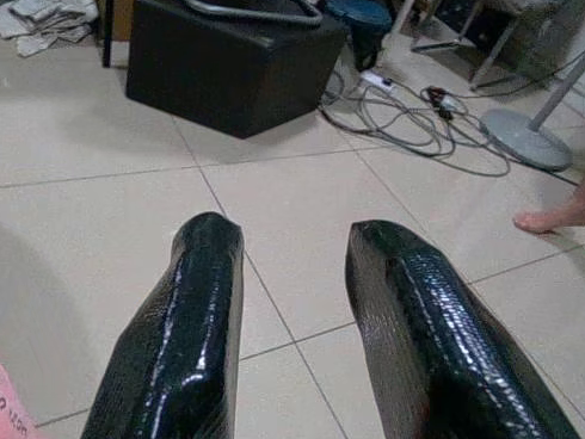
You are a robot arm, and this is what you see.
* **the spot at pixel x=388, y=152 camera distance:** 59 inches
* **camera depth of the spot at pixel x=20, y=186:** 39 inches
* **greater camera distance (the spot at pixel x=55, y=263, the spot at pixel x=18, y=4):** the spot at pixel x=18, y=4
* **depth at the spot at pixel x=45, y=179:** 40 inches
